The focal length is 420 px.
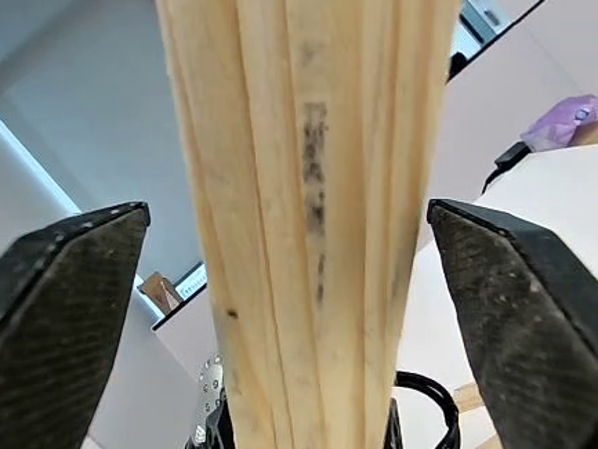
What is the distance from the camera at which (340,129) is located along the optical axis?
0.234 ft

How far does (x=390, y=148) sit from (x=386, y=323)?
4.2cm

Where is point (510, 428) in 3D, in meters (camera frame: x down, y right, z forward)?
(0.034, 0.035, 0.073)

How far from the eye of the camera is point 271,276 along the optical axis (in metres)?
0.09

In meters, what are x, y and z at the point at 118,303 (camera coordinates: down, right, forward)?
(0.016, -0.037, 0.084)

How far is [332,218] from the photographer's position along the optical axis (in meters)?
0.08

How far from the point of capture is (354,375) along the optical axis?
3.91 inches

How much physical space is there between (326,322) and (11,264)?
5.9cm

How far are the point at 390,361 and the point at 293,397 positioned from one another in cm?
2.5

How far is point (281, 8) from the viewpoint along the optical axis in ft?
0.20

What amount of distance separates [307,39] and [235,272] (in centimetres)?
4.6

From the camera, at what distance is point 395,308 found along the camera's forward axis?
9.7cm

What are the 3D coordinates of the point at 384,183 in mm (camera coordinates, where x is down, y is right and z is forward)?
(-8, 16, 79)

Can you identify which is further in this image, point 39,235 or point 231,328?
point 231,328

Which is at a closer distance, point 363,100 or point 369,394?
point 363,100

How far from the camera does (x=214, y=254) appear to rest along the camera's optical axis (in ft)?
0.28

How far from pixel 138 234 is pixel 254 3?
0.05 meters

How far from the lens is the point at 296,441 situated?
0.363 ft

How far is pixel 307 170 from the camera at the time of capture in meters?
0.07
